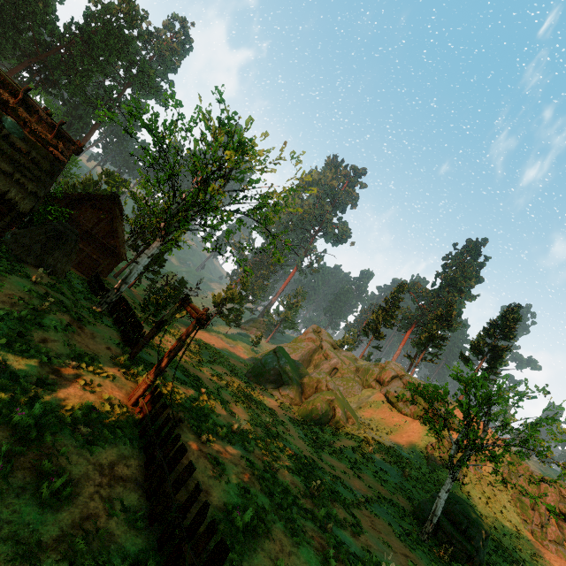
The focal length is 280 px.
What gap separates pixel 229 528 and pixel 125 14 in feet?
278

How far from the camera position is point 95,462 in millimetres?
6551

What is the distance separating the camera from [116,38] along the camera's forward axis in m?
56.5

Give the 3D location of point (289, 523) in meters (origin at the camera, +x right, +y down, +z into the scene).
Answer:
(0.21, 7.69, 9.06)

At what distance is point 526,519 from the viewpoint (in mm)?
23500

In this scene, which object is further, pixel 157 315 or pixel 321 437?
pixel 321 437

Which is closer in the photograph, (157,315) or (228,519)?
(228,519)

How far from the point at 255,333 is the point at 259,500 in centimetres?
6731

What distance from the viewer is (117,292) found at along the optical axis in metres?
17.4

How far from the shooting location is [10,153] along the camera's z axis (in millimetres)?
14234

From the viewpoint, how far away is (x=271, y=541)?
26.0 feet

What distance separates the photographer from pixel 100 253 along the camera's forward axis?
28.1 meters

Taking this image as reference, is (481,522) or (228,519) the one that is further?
(481,522)

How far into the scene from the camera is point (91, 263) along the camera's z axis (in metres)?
27.9

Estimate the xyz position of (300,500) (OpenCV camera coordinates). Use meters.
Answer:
(0.69, 8.64, 11.27)

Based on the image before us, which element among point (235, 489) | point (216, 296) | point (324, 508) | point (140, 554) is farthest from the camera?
point (216, 296)

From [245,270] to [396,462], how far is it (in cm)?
2079

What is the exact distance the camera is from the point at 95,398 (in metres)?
8.41

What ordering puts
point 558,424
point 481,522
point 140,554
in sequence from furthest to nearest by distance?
point 481,522 → point 558,424 → point 140,554

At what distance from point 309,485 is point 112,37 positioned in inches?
3176

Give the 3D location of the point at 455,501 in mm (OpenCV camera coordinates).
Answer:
(10513, 13378, 17297)

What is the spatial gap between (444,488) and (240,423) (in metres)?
11.8

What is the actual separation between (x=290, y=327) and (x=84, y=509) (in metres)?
65.7
